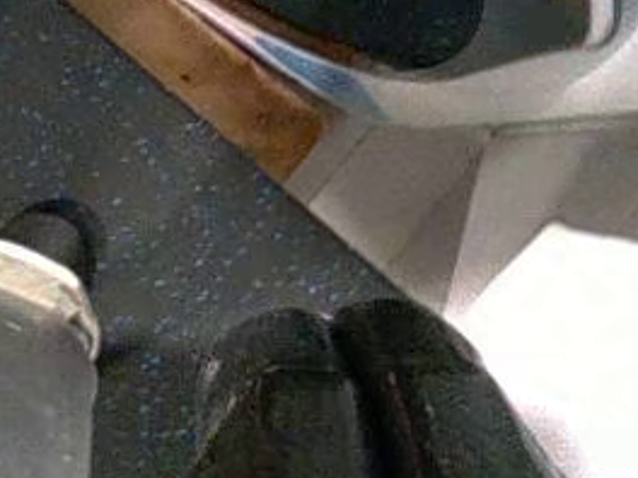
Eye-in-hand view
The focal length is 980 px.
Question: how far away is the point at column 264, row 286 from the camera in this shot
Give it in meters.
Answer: 0.637 m

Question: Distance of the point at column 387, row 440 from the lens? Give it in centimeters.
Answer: 7.3 cm

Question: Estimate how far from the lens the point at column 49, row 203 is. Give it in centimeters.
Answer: 60.2 cm

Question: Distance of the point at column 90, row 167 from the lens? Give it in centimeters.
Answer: 60.5 cm

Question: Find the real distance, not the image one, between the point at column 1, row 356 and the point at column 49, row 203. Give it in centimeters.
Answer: 42.5 cm

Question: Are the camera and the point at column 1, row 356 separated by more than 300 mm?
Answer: No

